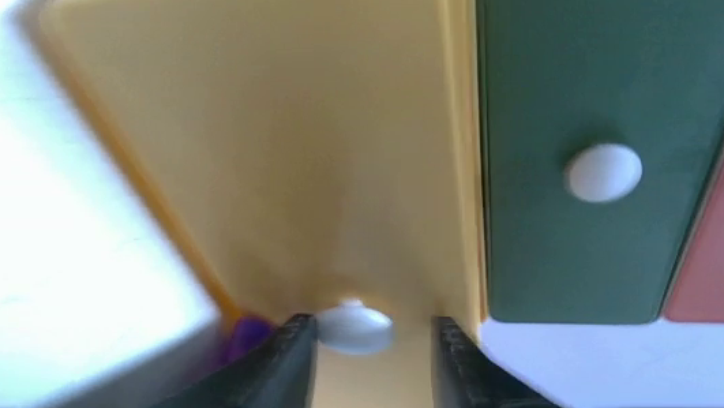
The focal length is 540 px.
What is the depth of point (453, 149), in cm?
10.2
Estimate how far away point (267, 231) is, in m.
0.12
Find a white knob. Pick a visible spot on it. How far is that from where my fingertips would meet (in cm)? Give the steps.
Where the fingertips would meet: at (371, 327), depth ≈ 14.9 cm
White knob: at (353, 329), depth ≈ 14.3 cm
Ahead = object depth − fingertip depth = 14.3 − 14.9 = -0.6 cm
Right of the fingertips ≈ -0.4 cm
Down from the fingertips ≈ 0.0 cm
Straight-line distance = √(ahead² + right² + down²) = √((-0.6)² + (-0.4)² + 0.0²) = 0.7 cm
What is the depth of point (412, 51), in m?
0.09
